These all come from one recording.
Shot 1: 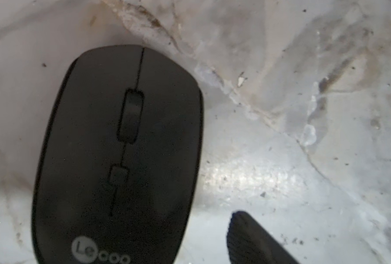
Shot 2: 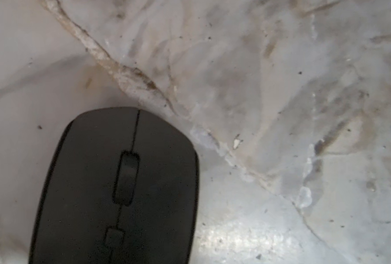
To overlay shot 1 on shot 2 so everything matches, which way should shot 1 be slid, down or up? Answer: down
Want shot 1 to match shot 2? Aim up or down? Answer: up
